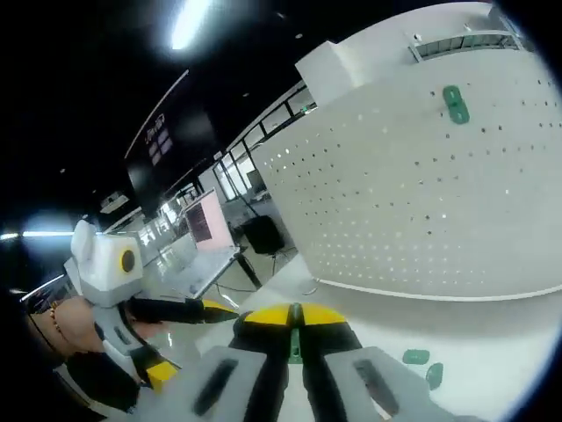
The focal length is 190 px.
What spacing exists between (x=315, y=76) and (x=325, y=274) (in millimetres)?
2859

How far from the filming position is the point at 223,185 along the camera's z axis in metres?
6.332

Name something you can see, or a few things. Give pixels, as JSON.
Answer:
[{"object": "thin green hook assembly", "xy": [297, 341]}]

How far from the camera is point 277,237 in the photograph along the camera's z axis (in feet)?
8.729

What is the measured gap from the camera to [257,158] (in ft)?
1.310

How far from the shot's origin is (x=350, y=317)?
0.327 meters

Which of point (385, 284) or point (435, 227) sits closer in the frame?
point (435, 227)

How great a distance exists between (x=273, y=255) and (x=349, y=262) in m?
2.501

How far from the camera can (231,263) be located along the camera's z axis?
2.072ft

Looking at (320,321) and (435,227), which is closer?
(320,321)

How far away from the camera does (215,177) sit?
6.272 meters

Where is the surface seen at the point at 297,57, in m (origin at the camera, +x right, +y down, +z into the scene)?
(0.072, -2.489, 2.135)

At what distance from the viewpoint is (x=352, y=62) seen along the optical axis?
185.7 centimetres

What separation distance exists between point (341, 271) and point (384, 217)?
0.615 ft

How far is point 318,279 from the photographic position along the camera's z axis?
0.486 m

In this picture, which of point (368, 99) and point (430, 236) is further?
point (430, 236)

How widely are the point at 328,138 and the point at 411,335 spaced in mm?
352

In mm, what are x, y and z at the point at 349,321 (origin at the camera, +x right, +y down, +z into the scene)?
(116, 212, 320)
